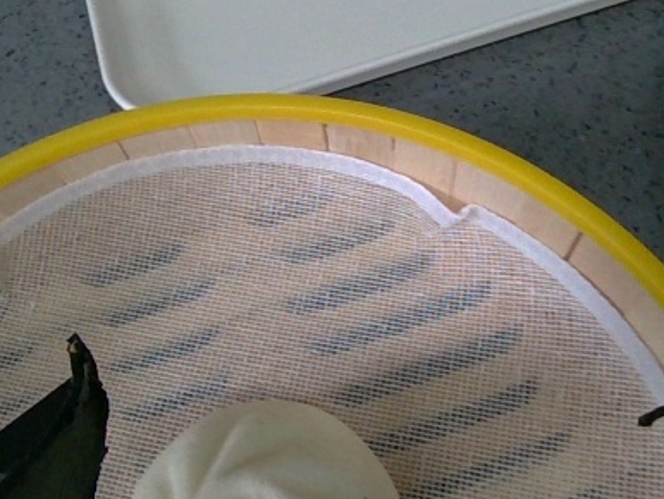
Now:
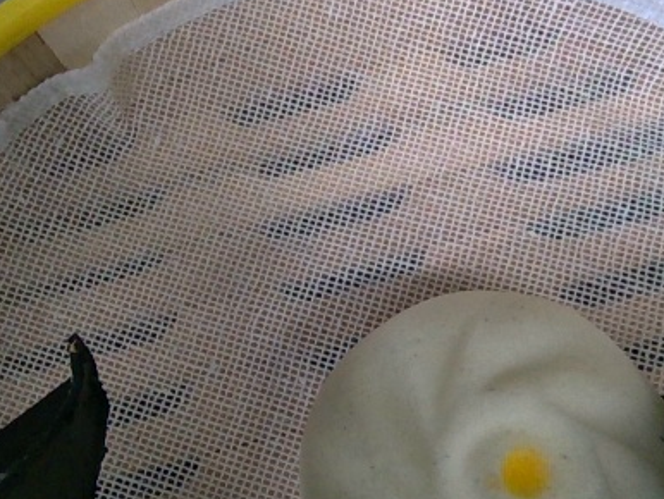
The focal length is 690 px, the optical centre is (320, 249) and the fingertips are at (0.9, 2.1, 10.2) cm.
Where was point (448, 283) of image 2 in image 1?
[251, 395]
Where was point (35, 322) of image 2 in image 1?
out of view
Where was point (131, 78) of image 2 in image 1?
[8, 260]
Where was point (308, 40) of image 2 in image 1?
[143, 218]
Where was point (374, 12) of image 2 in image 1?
[189, 194]
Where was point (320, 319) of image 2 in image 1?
[155, 432]
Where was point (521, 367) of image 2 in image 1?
[255, 456]
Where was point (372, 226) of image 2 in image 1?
[195, 356]
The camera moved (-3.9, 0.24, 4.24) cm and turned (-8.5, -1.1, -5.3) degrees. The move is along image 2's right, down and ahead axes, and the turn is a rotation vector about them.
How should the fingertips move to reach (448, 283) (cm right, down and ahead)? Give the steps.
Match in image 1: (251, 395)
Lens distortion: small
Corrected for the turn = (251, 395) rotated by (8.5, 1.1, 5.3) degrees = (257, 284)
Disparity in x = 257 - 448 = -191 px
Pixels from centre = 257 - 320 = -63 px
Depth = (focal length * move right - pixels from centre * move ahead) / disparity = (690 * (-3.9) - (-63) * 4.24) / (-191) = (-2691 - (-267.12)) / (-191) = -2423.88 / (-191) = 12.7 cm
Right of the camera = (x - centre x) * depth / focal length = (448 - 320) * 12.7 / 690 = 2.4 cm
Down from the camera = (y - centre y) * depth / focal length = (283 - 249) * 12.7 / 690 = 0.6 cm
From the fingertips = (right, down, depth) - fingertips = (2.4, 0.6, 12.7) - (0.9, 2.1, 10.2) = (1.5, -1.5, 2.5) cm
Is that point where the fingertips would close? no
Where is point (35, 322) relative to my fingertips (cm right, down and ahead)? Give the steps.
Match in image 1: out of view, so can't triangulate
Depth ~ 12.8 cm
Right of the camera = (x - centre x) * depth / focal length = (35 - 320) * 12.8 / 690 = -5.3 cm
Down from the camera = (y - centre y) * depth / focal length = (322 - 249) * 12.8 / 690 = 1.4 cm
From the fingertips = (right, down, depth) - fingertips = (-5.3, 1.4, 12.8) - (0.9, 2.1, 10.2) = (-6.2, -0.7, 2.6) cm
Is that point where the fingertips would close? no
